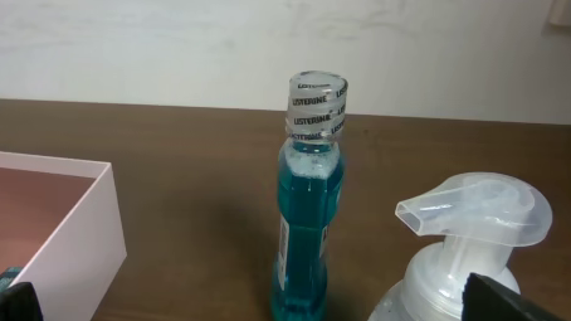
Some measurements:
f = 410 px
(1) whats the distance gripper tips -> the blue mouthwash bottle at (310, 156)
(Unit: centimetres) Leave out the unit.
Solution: 13.3
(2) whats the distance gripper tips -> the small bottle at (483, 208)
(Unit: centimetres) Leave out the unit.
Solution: 9.7
